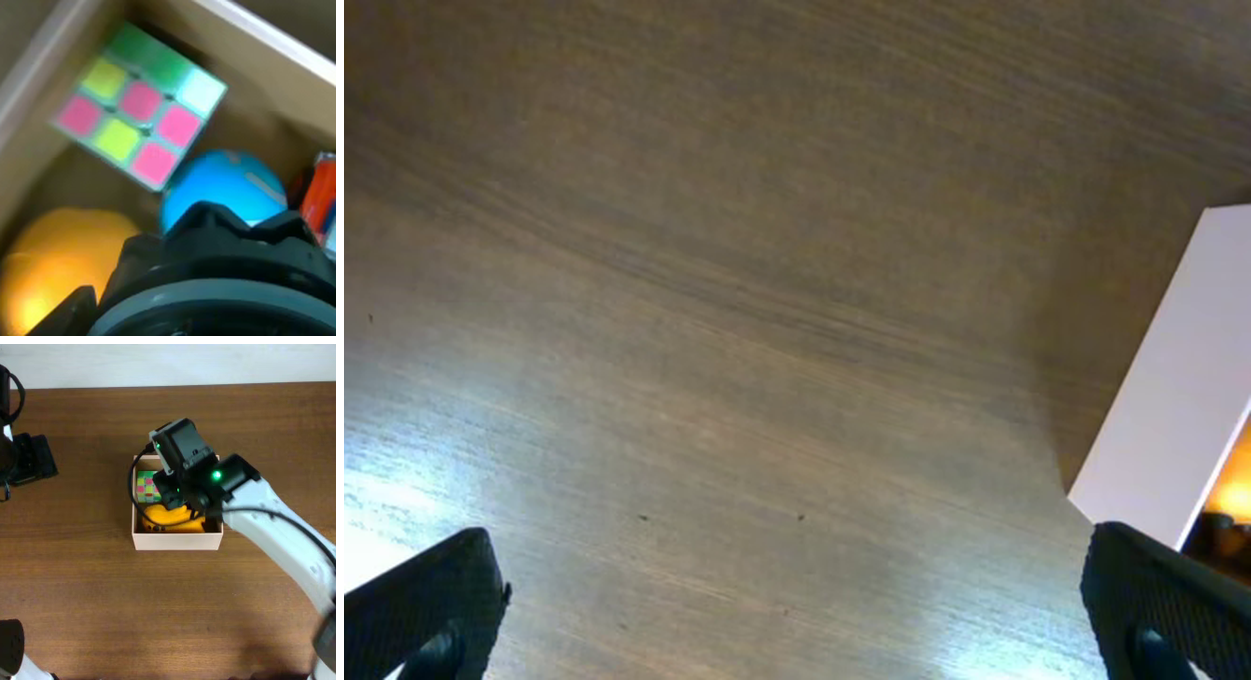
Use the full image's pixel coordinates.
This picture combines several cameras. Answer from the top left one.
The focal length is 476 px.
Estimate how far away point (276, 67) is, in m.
0.21
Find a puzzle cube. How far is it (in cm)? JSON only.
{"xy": [139, 104], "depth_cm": 22.9}
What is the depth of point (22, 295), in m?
0.21
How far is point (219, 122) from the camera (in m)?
0.28
